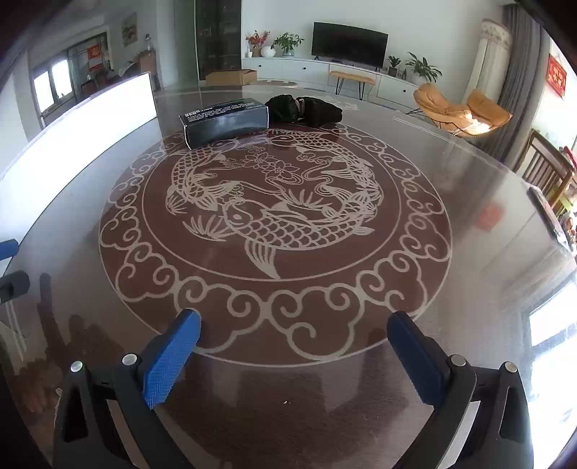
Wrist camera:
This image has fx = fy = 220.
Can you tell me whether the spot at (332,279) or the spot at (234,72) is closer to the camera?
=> spot at (332,279)
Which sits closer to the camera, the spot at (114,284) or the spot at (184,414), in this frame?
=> spot at (184,414)
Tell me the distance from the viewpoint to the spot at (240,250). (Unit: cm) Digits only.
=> 14.2
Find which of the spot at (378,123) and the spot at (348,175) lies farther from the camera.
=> spot at (378,123)
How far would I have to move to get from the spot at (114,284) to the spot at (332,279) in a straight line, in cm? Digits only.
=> 15.0
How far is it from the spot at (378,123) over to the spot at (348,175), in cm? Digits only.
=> 19.3
